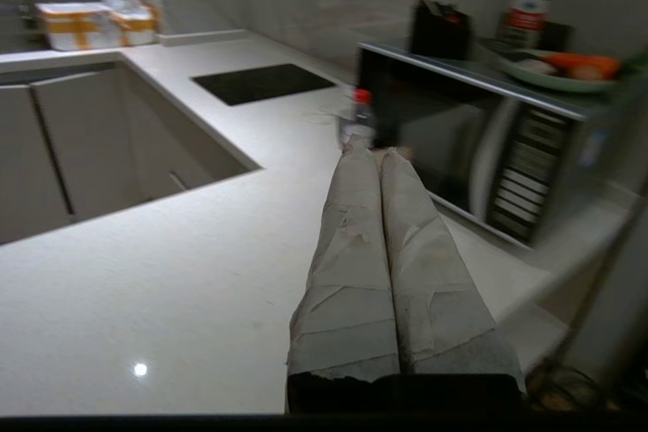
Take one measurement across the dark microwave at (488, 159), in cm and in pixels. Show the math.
True span ≈ 29.0 cm
Edges: (479, 224), (502, 73)
Apparent span = sqrt((502 - 479)^2 + (224 - 73)^2) = 153 px
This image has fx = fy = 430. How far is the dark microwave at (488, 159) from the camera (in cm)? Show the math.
Distance from the camera = focal length * true span / apparent span = 430 * 29.0 / 153 = 81.5 cm
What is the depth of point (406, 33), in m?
1.348
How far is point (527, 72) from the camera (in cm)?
75.9
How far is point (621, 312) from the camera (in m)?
1.063
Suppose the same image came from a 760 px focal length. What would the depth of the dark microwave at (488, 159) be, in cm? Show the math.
Distance from the camera = focal length * true span / apparent span = 760 * 29.0 / 153 = 144.1 cm
